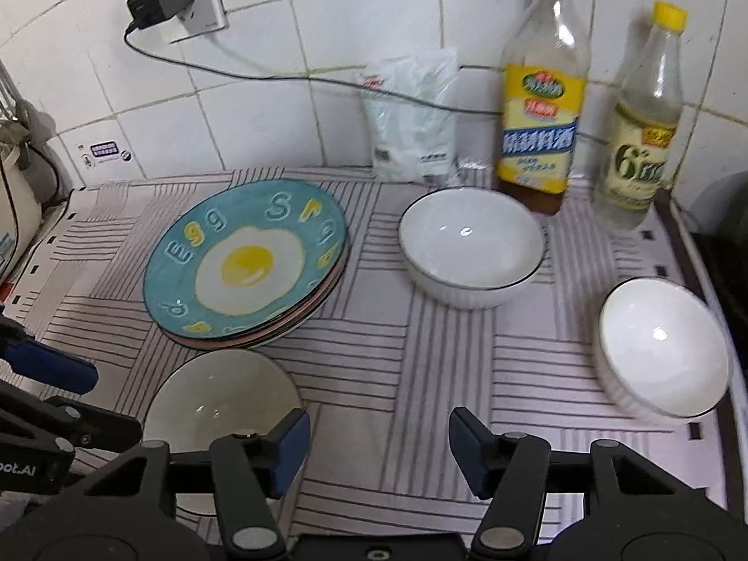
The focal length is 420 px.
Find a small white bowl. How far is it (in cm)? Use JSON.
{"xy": [472, 247], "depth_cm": 36.5}
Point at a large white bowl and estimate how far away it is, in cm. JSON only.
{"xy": [662, 356], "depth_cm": 28.0}
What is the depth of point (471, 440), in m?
0.107
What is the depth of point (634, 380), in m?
0.291
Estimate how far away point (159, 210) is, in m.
0.491
